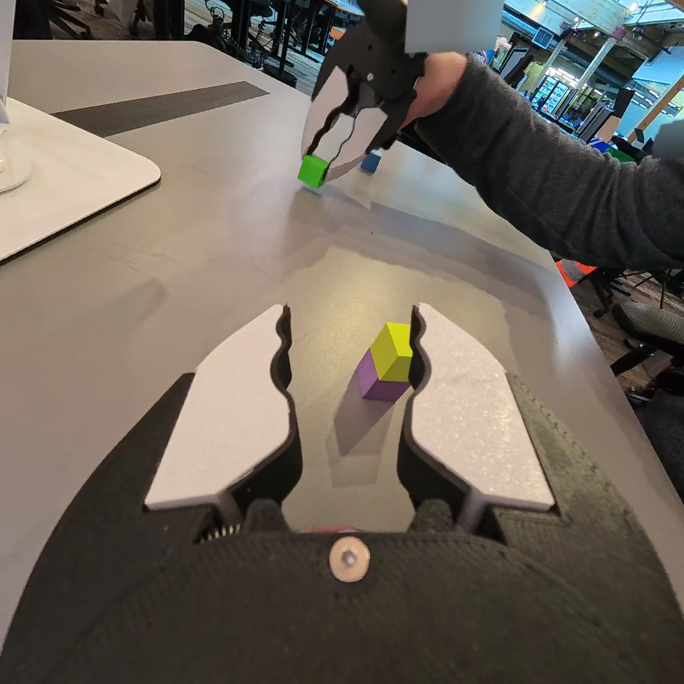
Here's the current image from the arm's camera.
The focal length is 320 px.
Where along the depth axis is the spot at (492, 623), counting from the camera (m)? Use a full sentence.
Measured from the camera, the spot at (492, 623) is 0.043 m away.
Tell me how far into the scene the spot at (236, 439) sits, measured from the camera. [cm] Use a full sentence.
The spot at (236, 439) lies at roughly 7.3 cm from the camera.
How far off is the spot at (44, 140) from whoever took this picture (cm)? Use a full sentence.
From the viewpoint of this photo, the spot at (44, 140) is 26.3 cm away.
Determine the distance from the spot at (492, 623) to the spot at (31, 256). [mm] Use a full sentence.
The vector from the spot at (492, 623) to the spot at (31, 256) has a length of 268 mm.
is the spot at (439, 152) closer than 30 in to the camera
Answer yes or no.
Yes.
